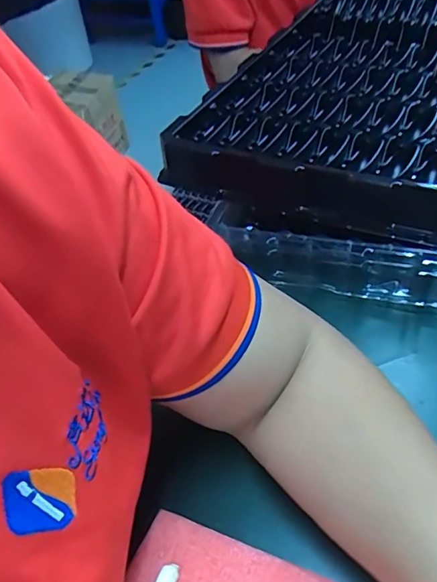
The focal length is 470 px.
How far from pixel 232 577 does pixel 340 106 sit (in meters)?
0.445

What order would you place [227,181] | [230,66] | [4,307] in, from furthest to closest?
[230,66]
[227,181]
[4,307]

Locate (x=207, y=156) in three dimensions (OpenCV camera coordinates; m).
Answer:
(-0.008, -0.118, 0.444)

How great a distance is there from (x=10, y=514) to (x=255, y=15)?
0.919 m

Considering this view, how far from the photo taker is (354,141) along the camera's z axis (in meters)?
0.452

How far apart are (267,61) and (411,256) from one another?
366 millimetres

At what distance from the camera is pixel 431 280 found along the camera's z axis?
0.371 metres

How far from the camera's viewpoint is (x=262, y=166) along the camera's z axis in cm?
41.5

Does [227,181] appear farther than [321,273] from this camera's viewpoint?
Yes

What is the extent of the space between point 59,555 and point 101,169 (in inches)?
5.91

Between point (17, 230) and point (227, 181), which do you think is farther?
point (227, 181)

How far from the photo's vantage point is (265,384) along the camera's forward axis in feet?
0.915

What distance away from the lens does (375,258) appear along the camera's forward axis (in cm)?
37.9

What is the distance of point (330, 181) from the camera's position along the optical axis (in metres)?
0.388

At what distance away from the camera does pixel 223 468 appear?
30.8cm

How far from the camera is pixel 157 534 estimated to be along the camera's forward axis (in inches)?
10.84

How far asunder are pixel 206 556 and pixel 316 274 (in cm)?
23.9

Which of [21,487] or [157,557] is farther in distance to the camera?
[157,557]

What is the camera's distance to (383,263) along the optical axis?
0.380 m

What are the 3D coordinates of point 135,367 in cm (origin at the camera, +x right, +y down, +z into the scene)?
(-3.7, 3.5, 21.5)

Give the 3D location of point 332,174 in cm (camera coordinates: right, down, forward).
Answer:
(9.3, -9.2, 38.8)

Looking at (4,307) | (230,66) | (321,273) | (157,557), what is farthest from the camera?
(230,66)

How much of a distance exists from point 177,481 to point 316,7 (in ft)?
2.175
